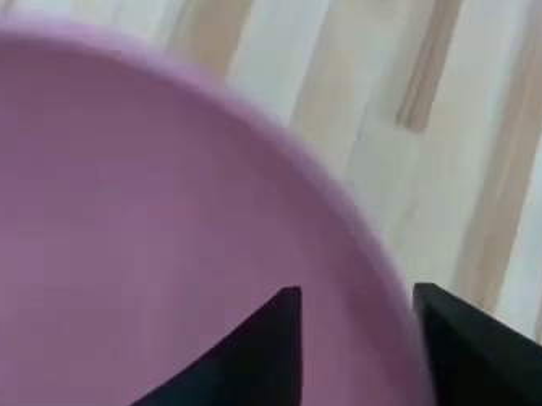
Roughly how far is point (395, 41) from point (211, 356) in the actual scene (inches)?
12.1 inches
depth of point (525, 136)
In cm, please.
36.1 centimeters
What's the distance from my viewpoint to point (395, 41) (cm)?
33.9 centimeters
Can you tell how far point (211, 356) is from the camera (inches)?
2.9 inches
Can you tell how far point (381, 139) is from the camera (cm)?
33.0 centimeters
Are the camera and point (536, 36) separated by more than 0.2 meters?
yes
